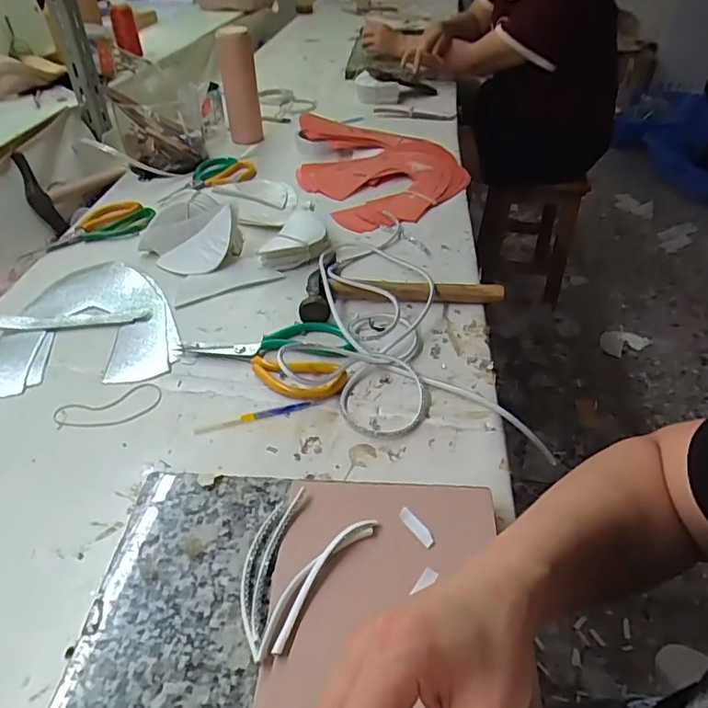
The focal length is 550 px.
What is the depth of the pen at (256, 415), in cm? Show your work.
Opposite edges: (196, 429), (317, 402)
Real size across the view ≈ 12.0 cm
Size in the image = √((317 − 196)² + (429 − 402)²) = 124 px
Distance from the camera = focal length × real size / size in the image = 550 × 12.0 / 124 = 53.2 cm
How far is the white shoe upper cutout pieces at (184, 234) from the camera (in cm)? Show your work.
Opposite edges: (139, 236), (242, 235)
Real size across the view ≈ 13.5 cm
Size in the image = √((242 − 139)² + (236 − 235)²) = 103 px
Distance from the camera = focal length × real size / size in the image = 550 × 13.5 / 103 = 72.1 cm
